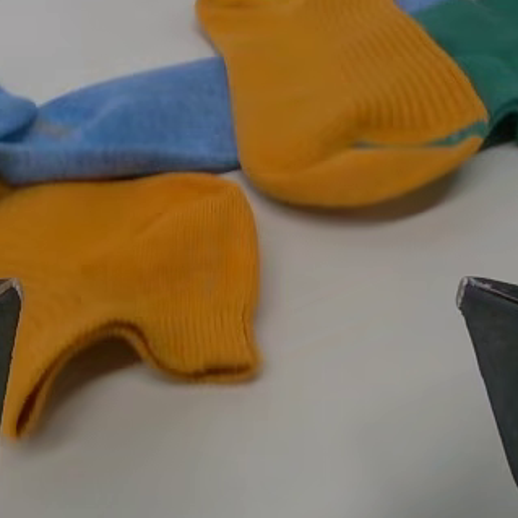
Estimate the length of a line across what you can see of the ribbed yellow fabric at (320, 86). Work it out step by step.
Real span ≈ 7.8 cm
Edges: (234, 112), (442, 51)
Span in the image = √((442 - 234)² + (112 - 51)²) = 217 px
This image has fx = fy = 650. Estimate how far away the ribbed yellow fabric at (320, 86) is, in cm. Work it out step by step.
Distance = focal length × real span / span in the image = 650 × 7.8 / 217 = 23.4 cm
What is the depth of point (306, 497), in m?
0.12
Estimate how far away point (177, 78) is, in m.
0.25
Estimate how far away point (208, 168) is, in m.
0.21
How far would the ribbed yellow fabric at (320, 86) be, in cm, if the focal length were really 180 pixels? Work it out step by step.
Distance = focal length × real span / span in the image = 180 × 7.8 / 217 = 6.5 cm
